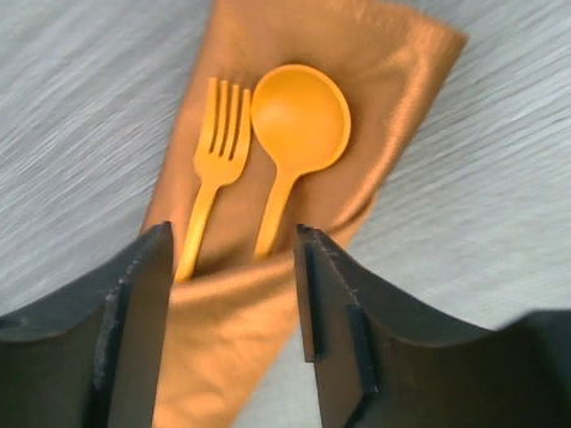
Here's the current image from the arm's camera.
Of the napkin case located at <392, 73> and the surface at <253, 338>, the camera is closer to the napkin case located at <392, 73>.
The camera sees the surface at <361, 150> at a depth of 184 mm.
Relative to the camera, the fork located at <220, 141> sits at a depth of 201 mm.
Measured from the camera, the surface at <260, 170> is 199 mm away.
